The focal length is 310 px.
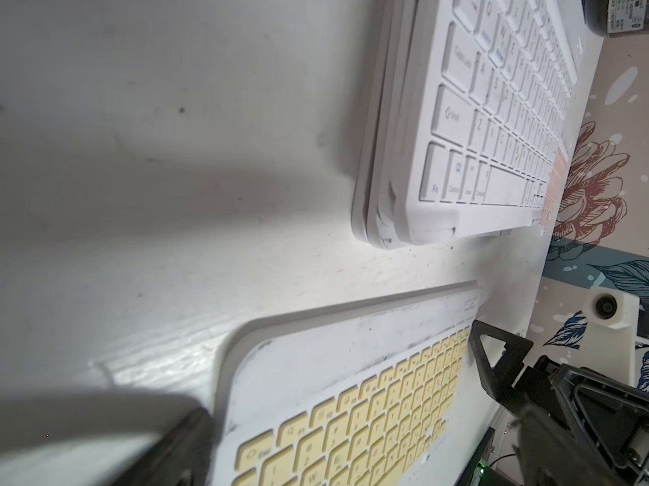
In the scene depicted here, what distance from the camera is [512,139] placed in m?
0.16

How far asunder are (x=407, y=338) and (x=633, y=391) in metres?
0.16

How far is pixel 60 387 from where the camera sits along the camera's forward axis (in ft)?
0.24

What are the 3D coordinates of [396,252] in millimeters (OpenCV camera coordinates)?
(37, 4, 154)

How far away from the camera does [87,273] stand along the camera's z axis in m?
0.07

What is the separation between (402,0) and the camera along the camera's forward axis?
10.1 cm

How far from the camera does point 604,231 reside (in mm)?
541

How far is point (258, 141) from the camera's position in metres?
0.09

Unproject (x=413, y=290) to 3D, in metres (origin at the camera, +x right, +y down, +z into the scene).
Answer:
(0.053, 0.026, 0.177)

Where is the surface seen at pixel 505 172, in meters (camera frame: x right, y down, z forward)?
(0.099, -0.036, 0.159)

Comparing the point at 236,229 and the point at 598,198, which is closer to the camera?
the point at 236,229

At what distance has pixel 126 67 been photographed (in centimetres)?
6.7

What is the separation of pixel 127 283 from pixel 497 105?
0.15 m

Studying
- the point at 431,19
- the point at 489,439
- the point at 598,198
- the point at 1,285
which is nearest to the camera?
the point at 1,285

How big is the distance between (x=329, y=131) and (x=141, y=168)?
0.06 m

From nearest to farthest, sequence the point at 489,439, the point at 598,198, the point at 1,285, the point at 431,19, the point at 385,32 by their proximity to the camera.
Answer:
the point at 1,285, the point at 431,19, the point at 385,32, the point at 489,439, the point at 598,198

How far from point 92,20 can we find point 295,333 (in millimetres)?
88

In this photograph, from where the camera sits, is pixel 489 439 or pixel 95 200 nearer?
pixel 95 200

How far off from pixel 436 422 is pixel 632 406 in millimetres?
138

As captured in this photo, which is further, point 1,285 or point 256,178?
point 256,178

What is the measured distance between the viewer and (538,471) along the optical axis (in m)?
0.08

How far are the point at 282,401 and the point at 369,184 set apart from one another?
0.08 meters

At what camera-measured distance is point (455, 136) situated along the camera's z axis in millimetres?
108
